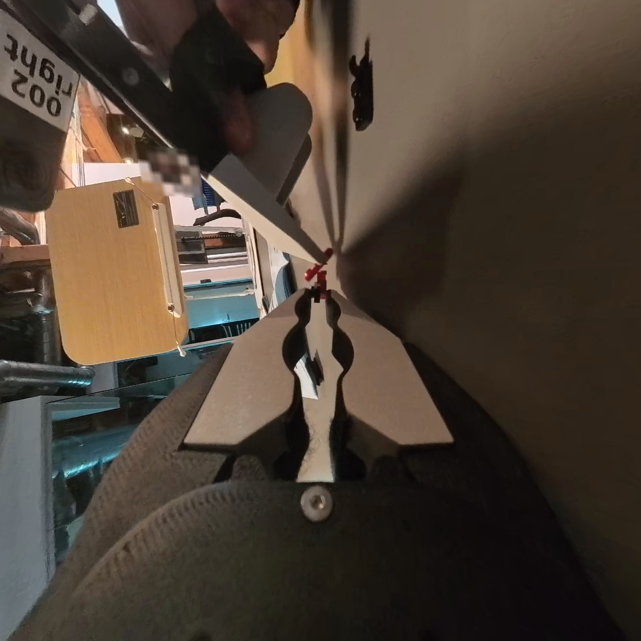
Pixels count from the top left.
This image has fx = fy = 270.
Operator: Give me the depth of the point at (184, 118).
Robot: ~102 millimeters
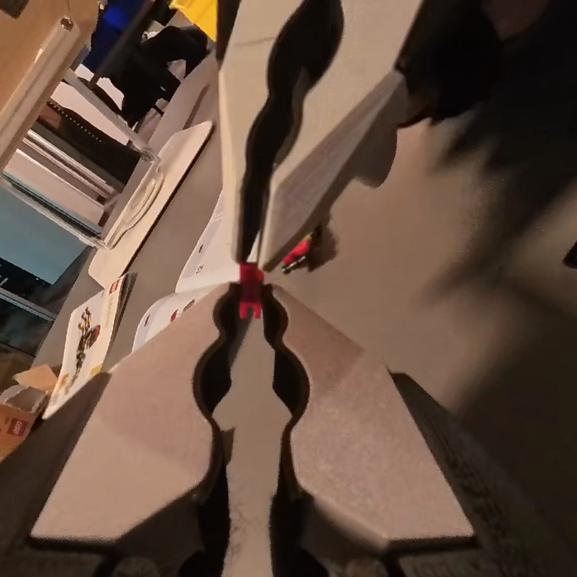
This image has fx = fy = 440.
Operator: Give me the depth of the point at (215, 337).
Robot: ~105 millimeters
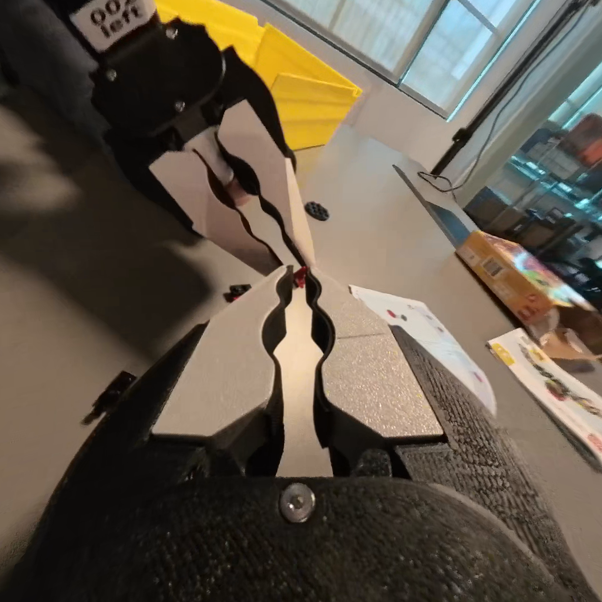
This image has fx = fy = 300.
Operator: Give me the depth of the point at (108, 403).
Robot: ~137 millimeters
